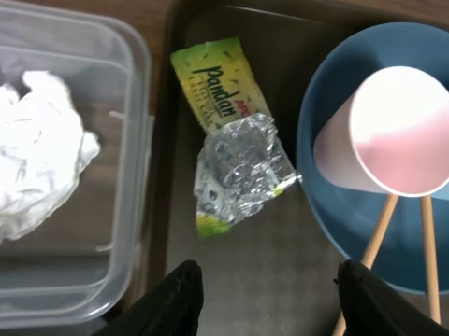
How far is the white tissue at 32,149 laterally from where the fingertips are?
Left: 5.8 inches.
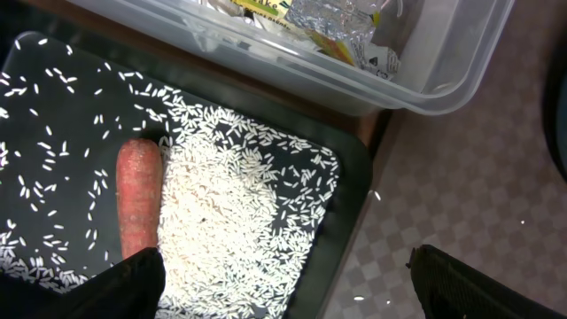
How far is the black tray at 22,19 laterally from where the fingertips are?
Left: 7.1 inches.
